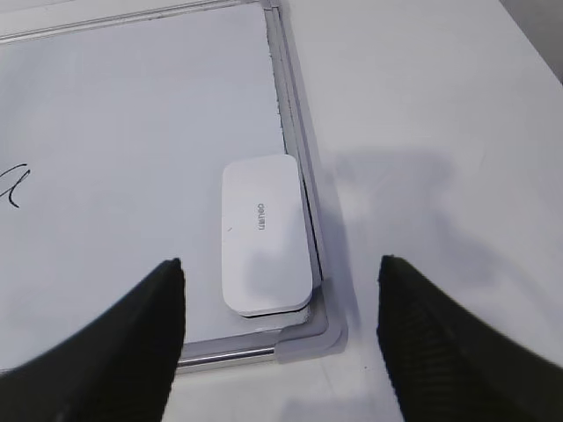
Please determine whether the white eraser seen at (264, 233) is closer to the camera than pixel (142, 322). no
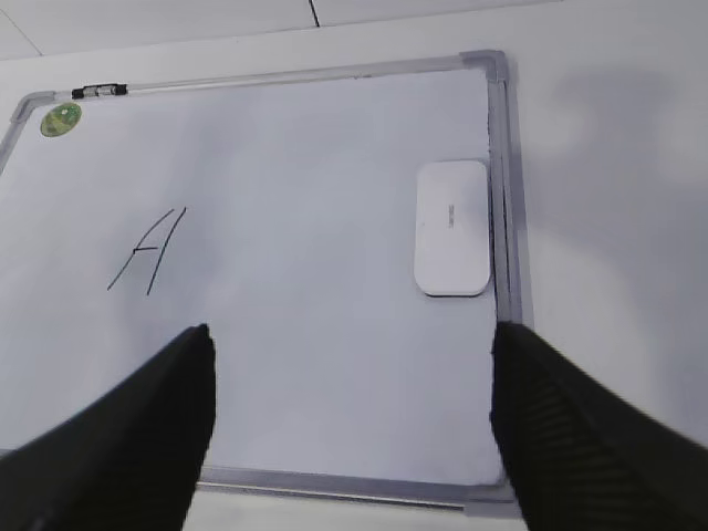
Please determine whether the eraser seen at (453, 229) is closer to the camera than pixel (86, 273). yes
